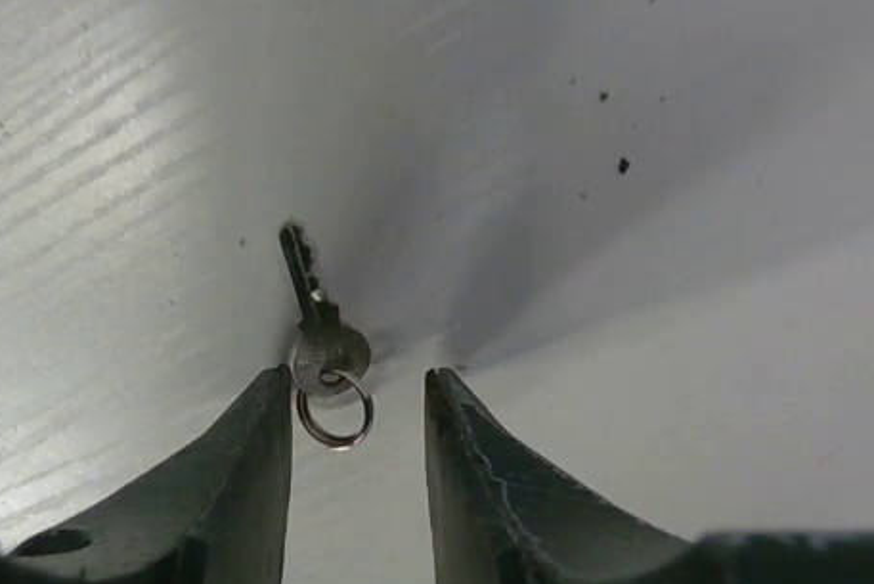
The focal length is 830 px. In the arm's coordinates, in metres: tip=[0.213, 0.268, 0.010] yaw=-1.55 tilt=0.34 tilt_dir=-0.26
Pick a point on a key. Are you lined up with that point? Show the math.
Key: at (331, 345)
Going straight down, the gripper lands at: (355, 376)
Offset right in the image ≈ -0.005 m
Offset up in the image ≈ 0.007 m
Image right, in the arm's axes = (cos(yaw), sin(yaw)) = (cos(-1.55), sin(-1.55)) = (0.021, -1.000)
Image up, in the arm's axes = (-sin(yaw), cos(yaw)) = (1.000, 0.021)
Move = offset right × image right + offset up × image up = -0.005 × (0.021, -1.000) + 0.007 × (1.000, 0.021) = (0.007, 0.005) m
Target = tip + move = (0.213, 0.268) + (0.007, 0.005) = (0.220, 0.273) m
Length of the move = √(0.007² + 0.005²) = 0.009 m
Lined up (within 0.02 m)? 0.009 < 0.02, so yes
